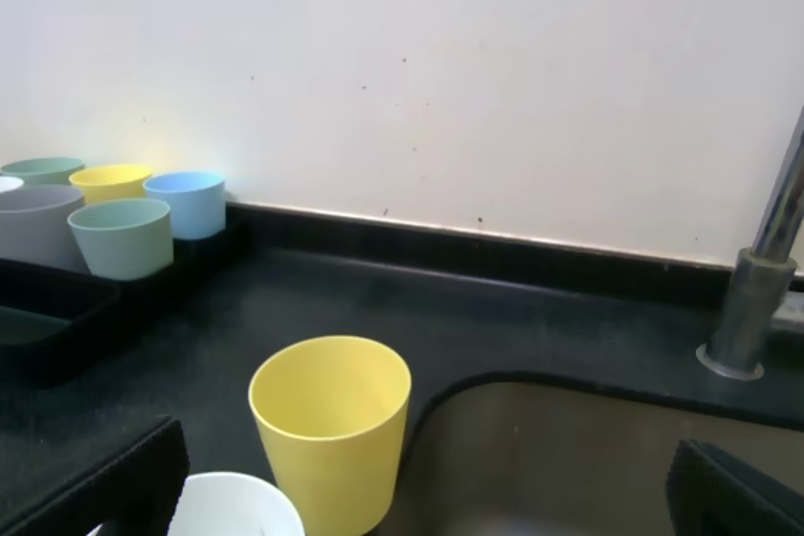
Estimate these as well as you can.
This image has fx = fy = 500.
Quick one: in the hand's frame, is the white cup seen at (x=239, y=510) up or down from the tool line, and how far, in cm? 13.0 cm down.
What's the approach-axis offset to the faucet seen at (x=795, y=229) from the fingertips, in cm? About 24.5 cm, forward only.
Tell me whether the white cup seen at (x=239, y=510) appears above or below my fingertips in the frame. The white cup seen at (x=239, y=510) appears below the fingertips in the frame.
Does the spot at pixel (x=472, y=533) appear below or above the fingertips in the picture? The spot at pixel (x=472, y=533) appears below the fingertips in the picture.
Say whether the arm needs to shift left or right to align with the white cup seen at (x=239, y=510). Left, I think.
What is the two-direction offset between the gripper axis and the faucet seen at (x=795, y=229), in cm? You'd move 24.4 cm to the right and 5.2 cm down.
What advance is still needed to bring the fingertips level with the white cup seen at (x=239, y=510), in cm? Something like 8.2 cm.
